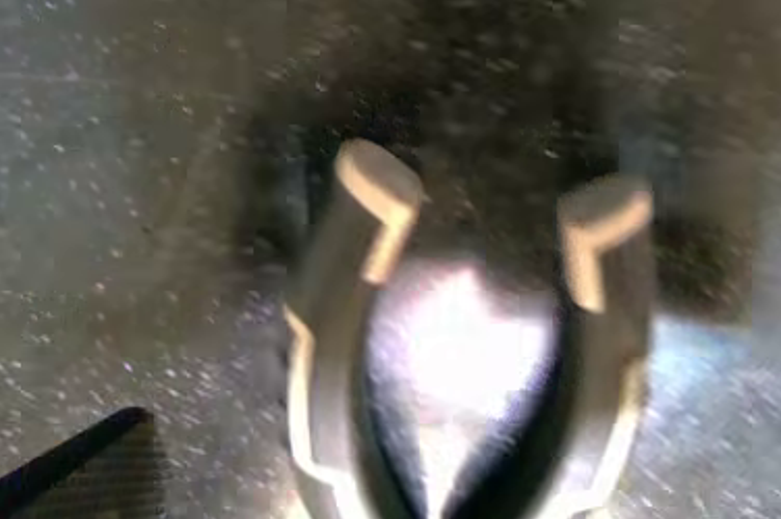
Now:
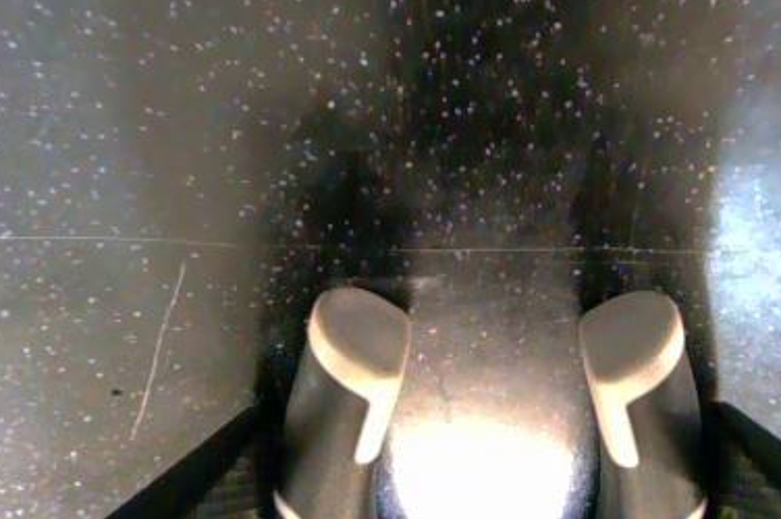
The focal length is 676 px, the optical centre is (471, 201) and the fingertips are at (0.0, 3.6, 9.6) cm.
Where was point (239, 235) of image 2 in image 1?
[269, 97]
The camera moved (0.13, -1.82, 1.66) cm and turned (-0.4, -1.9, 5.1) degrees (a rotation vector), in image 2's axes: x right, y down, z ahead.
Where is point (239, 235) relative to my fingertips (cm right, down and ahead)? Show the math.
Same point in image 1: (269, 97)
Lens distortion: small
Corrected for the turn = (269, 97) rotated by (0.4, 1.9, -5.1) degrees = (284, 110)
Parallax in y = 110 − 235 = -125 px
Pixels from centre = 110 − 201 = -91 px
Depth = (focal length × move down − pixels from centre × move ahead) / parallax = (676 × (-1.82) − (-91) × 1.66) / (-125) = (-1230.32 − (-151.06)) / (-125) = -1079.26 / (-125) = 8.6 cm
Right of the camera = (x − centre x) × depth / focal length = (239 − 471) × 8.6 / 676 = -3.0 cm
Down from the camera = (y − centre y) × depth / focal length = (235 − 201) × 8.6 / 676 = 0.4 cm
Offset = (right, down, depth) − fingertips = (-3.0, 0.4, 8.6) − (0.0, 3.6, 9.6) = (-3.0, -3.2, -1.0) cm
Is that point where the fingertips would close? no
